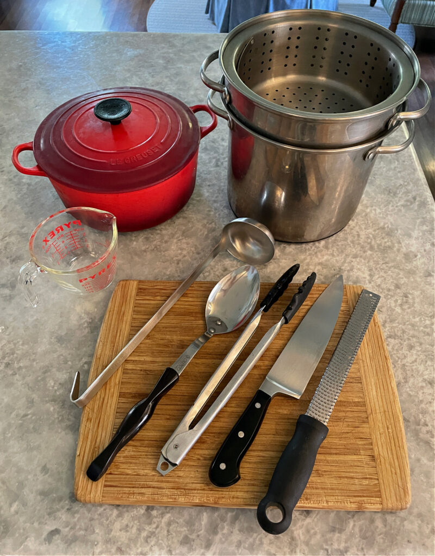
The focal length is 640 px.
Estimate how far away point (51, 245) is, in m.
0.92
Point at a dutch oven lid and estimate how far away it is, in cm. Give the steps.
Pixel: (117, 140)
Edge pixels: (33, 150), (198, 130)
Span in pixels = sqrt((198 - 33)**2 + (150 - 130)**2) = 166 px
Actual span ~ 23.2 cm
Distance from the camera = focal length * actual span / span in pixels = 640 * 23.2 / 166 = 89.4 cm
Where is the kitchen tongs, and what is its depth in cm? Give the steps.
Pixel: (193, 433)
Edge pixels: (159, 471), (312, 273)
Span in pixels = sqrt((312 - 159)**2 + (471 - 273)**2) = 250 px
Actual span ~ 30.7 cm
Distance from the camera = focal length * actual span / span in pixels = 640 * 30.7 / 250 = 78.6 cm
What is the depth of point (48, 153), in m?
0.89
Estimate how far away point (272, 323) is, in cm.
87.4
